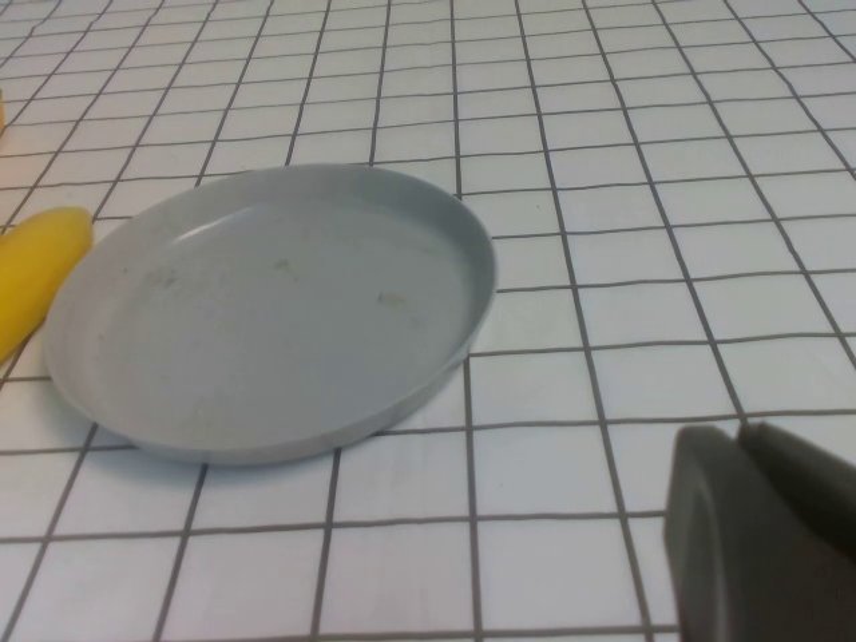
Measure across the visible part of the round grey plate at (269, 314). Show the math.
Physical span ≈ 17.6 cm
Edges: (45, 344), (493, 288)
Apparent span = √((493 − 45)² + (344 − 288)²) = 451 px
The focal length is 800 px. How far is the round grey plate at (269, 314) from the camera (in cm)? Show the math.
Distance = focal length × physical span / apparent span = 800 × 17.6 / 451 = 31.2 cm
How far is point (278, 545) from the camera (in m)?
0.25
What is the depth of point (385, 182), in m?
0.38
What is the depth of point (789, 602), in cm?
7.1
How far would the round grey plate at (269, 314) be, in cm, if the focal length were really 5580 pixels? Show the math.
Distance = focal length × physical span / apparent span = 5580 × 17.6 / 451 = 217.8 cm
